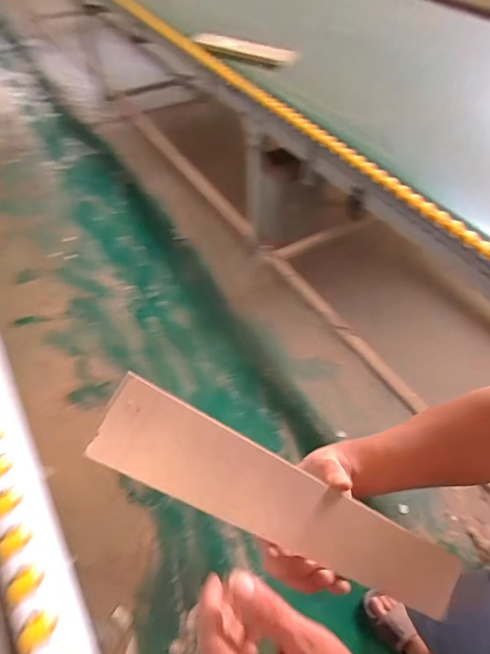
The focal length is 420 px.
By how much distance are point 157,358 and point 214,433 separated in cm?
131.7

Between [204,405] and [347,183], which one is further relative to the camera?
[204,405]

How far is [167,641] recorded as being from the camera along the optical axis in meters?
1.104

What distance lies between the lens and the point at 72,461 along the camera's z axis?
140.3 centimetres

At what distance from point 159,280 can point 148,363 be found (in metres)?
0.479

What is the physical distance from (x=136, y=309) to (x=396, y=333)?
116.9cm

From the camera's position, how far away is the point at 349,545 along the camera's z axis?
374mm

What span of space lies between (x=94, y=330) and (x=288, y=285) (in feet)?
2.740

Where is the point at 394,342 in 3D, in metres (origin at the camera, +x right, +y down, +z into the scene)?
(0.675, 0.071, 1.880)

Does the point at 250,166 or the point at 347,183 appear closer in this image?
the point at 347,183

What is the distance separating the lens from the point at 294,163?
4.820ft

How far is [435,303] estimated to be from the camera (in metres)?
1.903

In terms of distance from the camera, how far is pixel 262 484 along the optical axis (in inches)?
13.64

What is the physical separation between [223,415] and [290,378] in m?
0.310

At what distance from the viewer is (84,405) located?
59.26 inches

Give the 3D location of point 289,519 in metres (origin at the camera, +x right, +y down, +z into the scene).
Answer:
(0.038, 0.163, 0.353)

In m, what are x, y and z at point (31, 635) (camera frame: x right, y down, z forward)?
(-0.221, 0.320, 0.432)

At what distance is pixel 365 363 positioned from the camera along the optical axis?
5.440 ft

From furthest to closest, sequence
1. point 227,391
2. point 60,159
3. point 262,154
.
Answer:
point 60,159
point 227,391
point 262,154

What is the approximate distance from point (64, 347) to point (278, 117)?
3.829ft

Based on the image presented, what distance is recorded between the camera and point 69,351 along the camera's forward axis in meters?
1.653

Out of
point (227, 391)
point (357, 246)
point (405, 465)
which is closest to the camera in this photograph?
point (405, 465)

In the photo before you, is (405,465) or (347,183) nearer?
(405,465)
